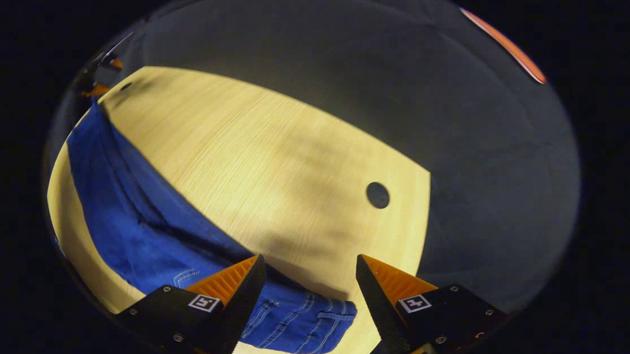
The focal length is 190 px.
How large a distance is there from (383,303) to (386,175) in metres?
0.296

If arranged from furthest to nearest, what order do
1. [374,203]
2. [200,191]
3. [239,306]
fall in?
[374,203]
[200,191]
[239,306]

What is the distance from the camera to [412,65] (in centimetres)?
21.6

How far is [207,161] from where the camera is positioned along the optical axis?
0.234 m

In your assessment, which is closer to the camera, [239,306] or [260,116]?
[239,306]

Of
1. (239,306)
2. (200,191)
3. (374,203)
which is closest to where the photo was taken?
(239,306)

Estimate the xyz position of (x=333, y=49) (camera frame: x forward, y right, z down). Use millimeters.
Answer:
(245, 36, -259)

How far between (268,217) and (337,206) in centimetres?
10.7

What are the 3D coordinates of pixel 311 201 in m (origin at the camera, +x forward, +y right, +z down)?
(0.259, -0.005, 0.041)

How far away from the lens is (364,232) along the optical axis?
10.46 inches

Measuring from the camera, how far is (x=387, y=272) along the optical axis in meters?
0.106

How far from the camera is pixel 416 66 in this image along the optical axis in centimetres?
21.4

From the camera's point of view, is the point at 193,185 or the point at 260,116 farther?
the point at 260,116

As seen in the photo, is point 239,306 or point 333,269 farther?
point 333,269

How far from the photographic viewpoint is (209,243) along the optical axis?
0.623ft

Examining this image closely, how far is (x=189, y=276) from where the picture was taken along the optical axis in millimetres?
150

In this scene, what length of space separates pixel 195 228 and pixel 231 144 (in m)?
0.155

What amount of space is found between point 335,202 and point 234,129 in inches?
8.69

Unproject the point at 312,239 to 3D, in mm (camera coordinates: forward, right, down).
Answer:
(233, -3, 97)

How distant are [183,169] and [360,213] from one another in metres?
0.289

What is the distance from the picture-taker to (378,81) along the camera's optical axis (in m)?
0.278

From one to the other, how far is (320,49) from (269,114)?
0.580 feet

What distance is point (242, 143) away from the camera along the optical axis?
10.71 inches
